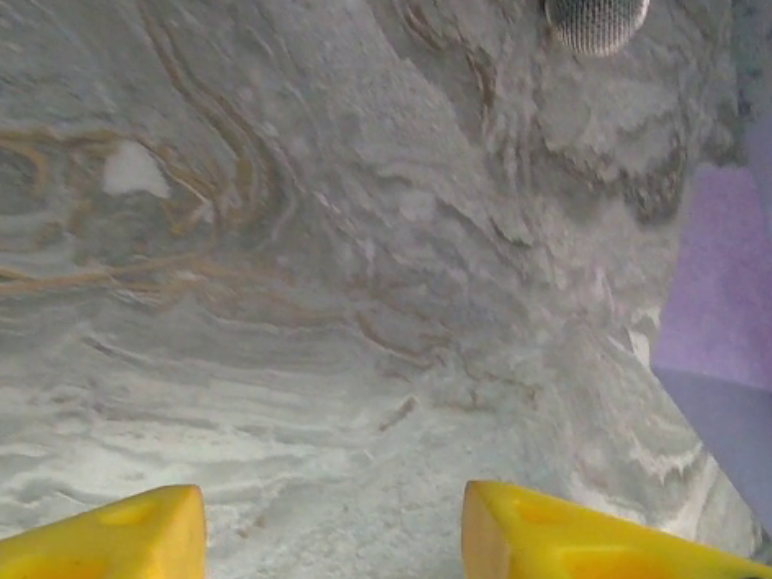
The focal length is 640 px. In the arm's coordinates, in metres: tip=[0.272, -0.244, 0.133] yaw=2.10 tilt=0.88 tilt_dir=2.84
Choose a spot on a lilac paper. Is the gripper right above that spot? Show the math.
Lilac paper: at (756, 342)
Going straight down, the gripper lands at: (52, 430)
Error right in the image ≈ 0.243 m
Error up in the image ≈ 0.025 m
Image right, in the arm's axes = (cos(yaw), sin(yaw)) = (cos(2.10), sin(2.10)) = (-0.505, 0.863)
Image up, in the arm's axes = (-sin(yaw), cos(yaw)) = (-0.863, -0.505)
Move = error right * image right + error up * image up = 0.243 * (-0.505, 0.863) + 0.025 * (-0.863, -0.505) = (-0.144, 0.197) m
Goal = tip + move = (0.272, -0.244) + (-0.144, 0.197) = (0.128, -0.047) m
Distance to move = sqrt((-0.144)^2 + 0.197^2) = 0.244 m
Lined up (within 0.02 m)? 0.244 >= 0.02, so no
